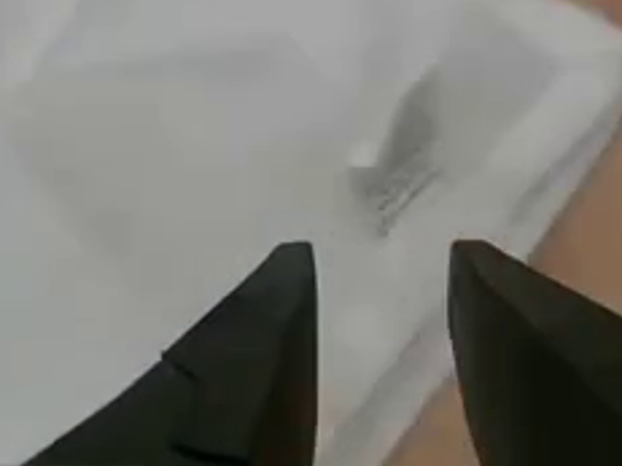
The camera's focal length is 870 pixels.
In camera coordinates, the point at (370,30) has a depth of 20 cm.
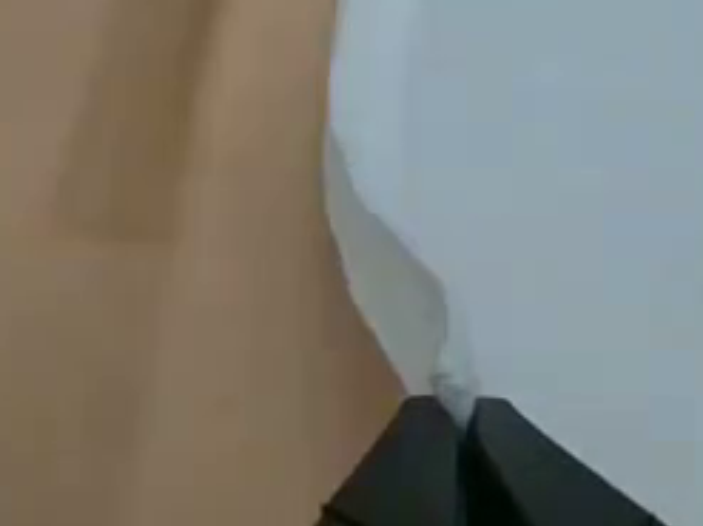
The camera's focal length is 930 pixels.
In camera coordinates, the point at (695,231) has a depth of 18 cm.
